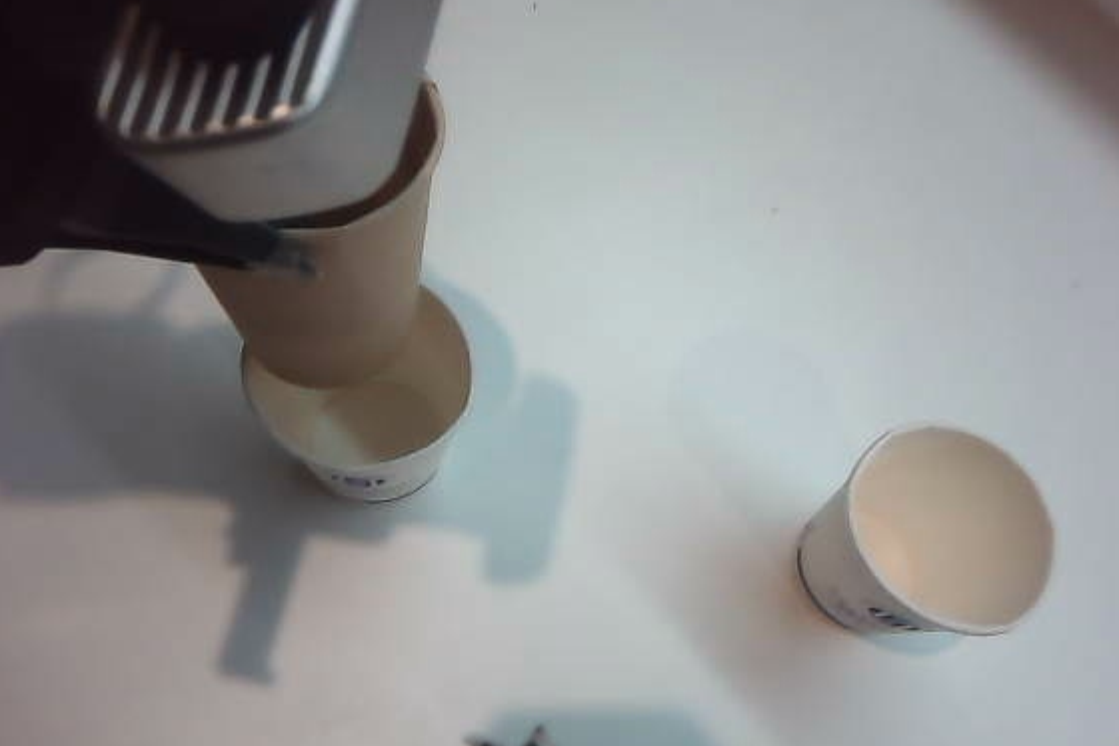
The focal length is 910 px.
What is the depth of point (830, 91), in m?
0.486
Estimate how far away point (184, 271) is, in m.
0.387
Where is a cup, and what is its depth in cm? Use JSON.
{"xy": [936, 535], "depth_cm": 37.8}
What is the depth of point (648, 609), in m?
0.368
